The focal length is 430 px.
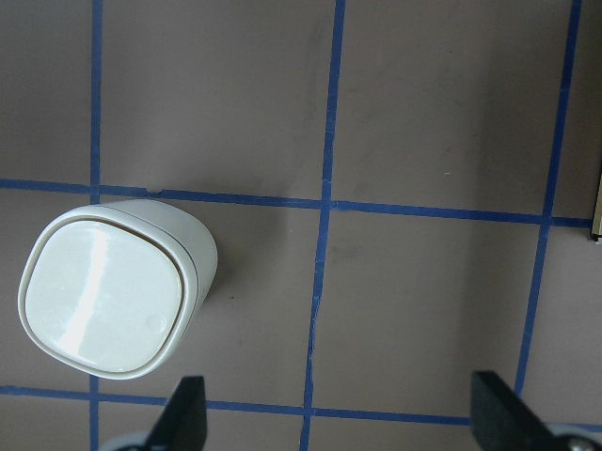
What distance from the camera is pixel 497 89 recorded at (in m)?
0.444

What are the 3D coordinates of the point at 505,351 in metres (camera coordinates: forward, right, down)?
(0.488, 0.224, 0.146)

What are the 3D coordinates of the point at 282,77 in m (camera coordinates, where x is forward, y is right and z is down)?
(0.442, -0.024, -0.148)

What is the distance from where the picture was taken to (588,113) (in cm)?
44.7

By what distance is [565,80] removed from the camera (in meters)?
0.442

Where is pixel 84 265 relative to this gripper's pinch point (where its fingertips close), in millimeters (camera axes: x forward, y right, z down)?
(172, -181, -27)

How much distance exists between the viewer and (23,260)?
47.0 centimetres

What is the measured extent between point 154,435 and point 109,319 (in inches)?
10.11

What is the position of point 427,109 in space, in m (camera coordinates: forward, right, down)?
(0.447, 0.124, -0.116)

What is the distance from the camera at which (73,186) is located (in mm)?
457

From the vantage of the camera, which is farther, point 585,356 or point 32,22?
point 585,356

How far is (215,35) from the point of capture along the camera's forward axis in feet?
1.426

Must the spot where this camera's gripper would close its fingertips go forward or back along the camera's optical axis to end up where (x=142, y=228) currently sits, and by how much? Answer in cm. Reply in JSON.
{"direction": "forward", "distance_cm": 17.0}

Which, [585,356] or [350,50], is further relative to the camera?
[585,356]

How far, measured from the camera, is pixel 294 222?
1.525 ft

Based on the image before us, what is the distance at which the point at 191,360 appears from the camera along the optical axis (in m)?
0.488

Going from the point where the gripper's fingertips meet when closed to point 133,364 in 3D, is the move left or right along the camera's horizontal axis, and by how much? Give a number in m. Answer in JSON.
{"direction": "left", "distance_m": 0.149}

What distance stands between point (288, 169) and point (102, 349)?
240 millimetres

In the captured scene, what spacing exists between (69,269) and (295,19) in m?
0.310

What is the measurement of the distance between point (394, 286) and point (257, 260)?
0.152 metres

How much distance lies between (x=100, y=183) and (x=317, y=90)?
24.7 centimetres

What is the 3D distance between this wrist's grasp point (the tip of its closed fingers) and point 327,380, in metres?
0.354

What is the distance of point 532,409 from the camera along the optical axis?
0.499m

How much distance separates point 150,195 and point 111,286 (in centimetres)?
14.9

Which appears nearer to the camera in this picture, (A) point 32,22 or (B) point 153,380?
(A) point 32,22
